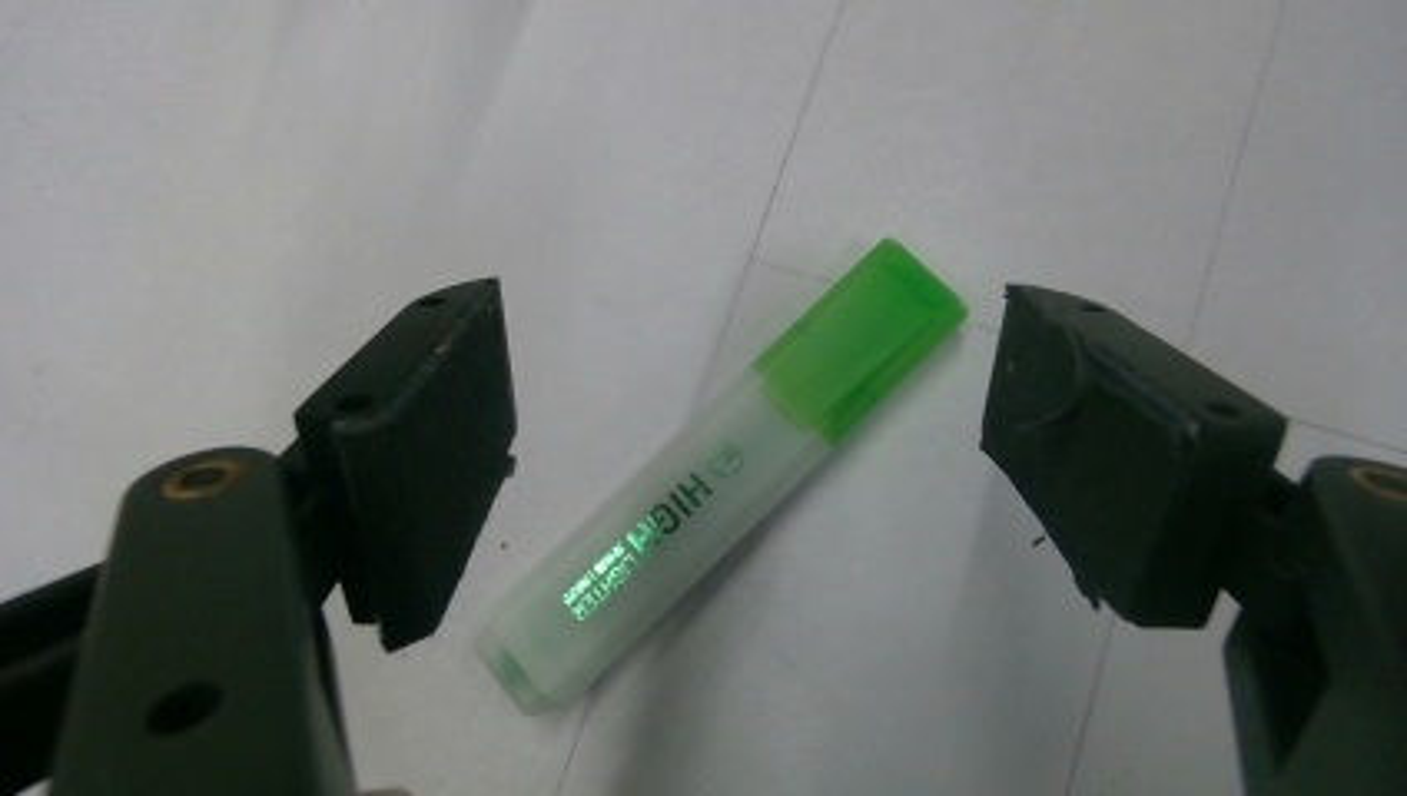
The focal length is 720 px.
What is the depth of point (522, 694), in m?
0.143
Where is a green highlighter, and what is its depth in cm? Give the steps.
Pixel: (622, 568)
Opposite edges: (502, 683), (930, 275)
Size in pixels = sqrt((930 - 502)**2 + (683 - 275)**2) = 591 px
True size ~ 11.9 cm
Distance from the camera = focal length * true size / size in pixels = 720 * 11.9 / 591 = 14.5 cm
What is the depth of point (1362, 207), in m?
0.149
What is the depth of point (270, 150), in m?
0.193
